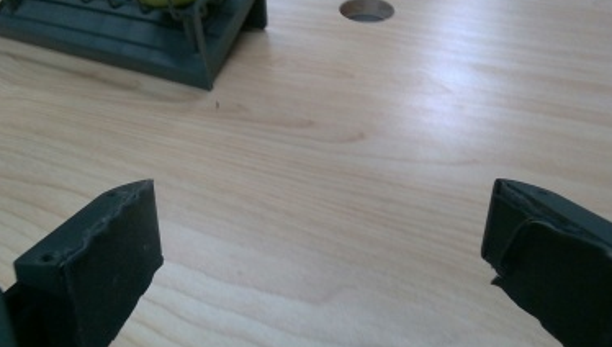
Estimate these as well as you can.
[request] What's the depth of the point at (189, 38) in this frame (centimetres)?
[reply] 24.1 cm
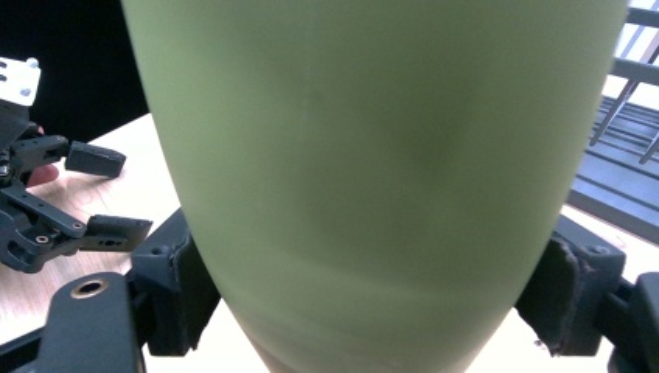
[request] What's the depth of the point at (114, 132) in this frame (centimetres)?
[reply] 35.8 cm
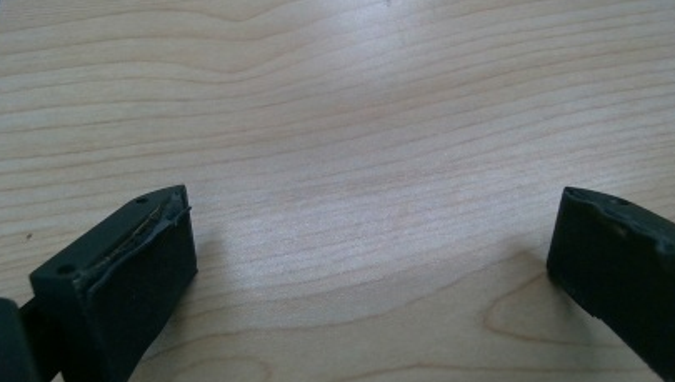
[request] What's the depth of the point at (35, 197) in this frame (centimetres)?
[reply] 11.2 cm
